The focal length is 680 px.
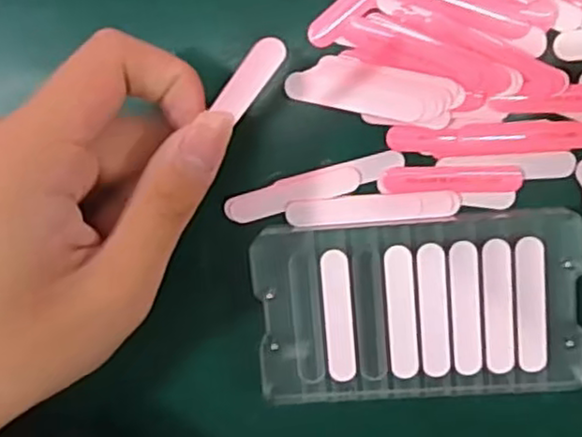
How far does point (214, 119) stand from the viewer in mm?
214

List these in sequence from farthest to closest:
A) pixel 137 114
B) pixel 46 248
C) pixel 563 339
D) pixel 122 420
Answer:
pixel 122 420
pixel 563 339
pixel 137 114
pixel 46 248

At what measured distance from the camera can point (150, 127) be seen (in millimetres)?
230

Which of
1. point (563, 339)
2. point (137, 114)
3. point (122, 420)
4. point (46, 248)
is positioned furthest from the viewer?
point (122, 420)

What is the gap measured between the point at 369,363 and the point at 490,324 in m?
0.048

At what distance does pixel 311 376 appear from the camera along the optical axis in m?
0.263

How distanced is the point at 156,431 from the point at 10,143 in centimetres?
15.8

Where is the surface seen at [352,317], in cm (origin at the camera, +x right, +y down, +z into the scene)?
(2.3, 3.8, 25.7)

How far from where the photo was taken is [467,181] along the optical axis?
254 millimetres

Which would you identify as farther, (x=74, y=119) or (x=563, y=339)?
(x=563, y=339)

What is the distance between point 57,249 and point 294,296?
9.5 centimetres

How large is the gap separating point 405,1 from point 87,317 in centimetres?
15.2

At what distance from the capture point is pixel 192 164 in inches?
8.37

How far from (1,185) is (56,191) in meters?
0.015

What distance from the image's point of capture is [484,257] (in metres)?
0.248

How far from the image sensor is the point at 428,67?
24.3cm

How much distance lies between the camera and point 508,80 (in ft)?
0.789

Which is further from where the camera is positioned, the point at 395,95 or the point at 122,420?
the point at 122,420

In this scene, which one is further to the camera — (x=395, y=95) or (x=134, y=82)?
(x=395, y=95)

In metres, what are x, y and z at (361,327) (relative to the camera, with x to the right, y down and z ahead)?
(0.027, 0.042, 0.258)

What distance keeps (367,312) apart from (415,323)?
1.8 centimetres

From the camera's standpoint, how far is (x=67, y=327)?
0.671ft

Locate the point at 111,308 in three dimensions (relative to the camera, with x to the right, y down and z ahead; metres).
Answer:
(-0.055, 0.028, 0.209)
